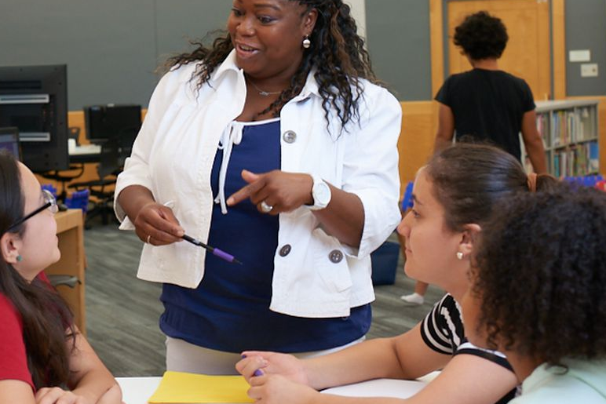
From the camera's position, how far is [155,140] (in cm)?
209

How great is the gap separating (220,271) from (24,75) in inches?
126

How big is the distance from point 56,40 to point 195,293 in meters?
10.7

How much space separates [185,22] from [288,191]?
1036cm

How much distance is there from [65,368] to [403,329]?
12.4 feet

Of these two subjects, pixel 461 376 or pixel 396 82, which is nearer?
pixel 461 376

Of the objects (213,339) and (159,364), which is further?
(159,364)

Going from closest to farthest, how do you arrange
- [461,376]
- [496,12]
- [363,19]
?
[461,376]
[363,19]
[496,12]

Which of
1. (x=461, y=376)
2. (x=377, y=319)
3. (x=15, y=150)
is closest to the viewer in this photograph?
(x=461, y=376)

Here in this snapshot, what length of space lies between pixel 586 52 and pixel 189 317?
9.55 m

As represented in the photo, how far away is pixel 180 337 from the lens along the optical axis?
2.06 m

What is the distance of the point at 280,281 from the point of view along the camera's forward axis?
1936 millimetres

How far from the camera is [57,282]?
4.23 metres

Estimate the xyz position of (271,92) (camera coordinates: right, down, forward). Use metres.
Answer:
(-0.06, -0.23, 2.08)

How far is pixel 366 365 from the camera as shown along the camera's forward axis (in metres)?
1.92

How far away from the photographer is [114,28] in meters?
12.0

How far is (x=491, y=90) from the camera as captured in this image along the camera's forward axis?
508 cm

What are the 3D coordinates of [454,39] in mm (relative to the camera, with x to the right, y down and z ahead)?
(821, -880, 5469)

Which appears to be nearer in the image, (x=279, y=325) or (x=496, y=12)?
(x=279, y=325)

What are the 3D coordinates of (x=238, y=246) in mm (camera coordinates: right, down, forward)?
(-129, 89, 1999)

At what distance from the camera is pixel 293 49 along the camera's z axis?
2058mm

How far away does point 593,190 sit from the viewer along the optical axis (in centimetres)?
121

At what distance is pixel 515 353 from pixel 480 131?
13.2 ft
